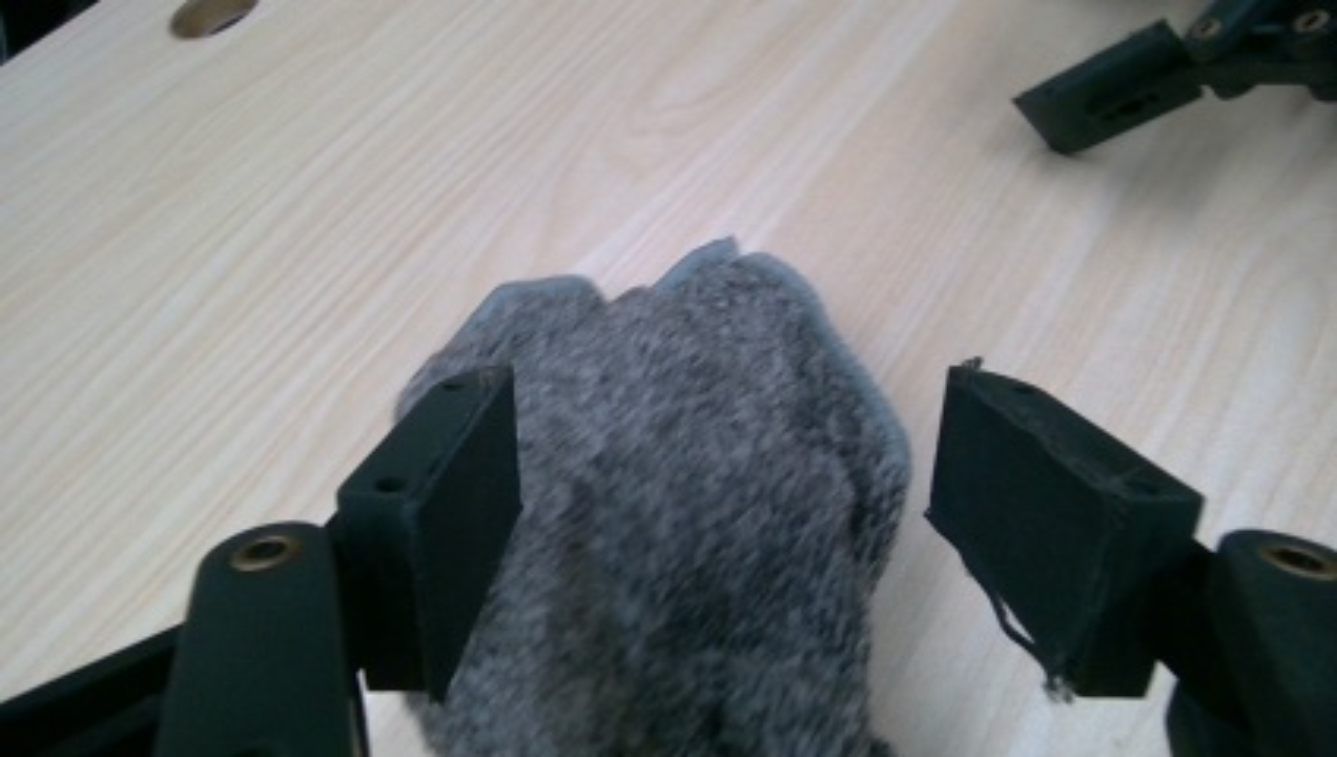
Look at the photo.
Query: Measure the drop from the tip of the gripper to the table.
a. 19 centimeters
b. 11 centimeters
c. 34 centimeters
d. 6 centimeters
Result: d. 6 centimeters
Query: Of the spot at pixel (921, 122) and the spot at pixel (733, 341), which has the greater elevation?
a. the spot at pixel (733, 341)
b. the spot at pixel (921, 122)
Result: a. the spot at pixel (733, 341)
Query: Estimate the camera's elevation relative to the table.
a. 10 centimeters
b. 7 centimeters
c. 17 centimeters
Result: c. 17 centimeters
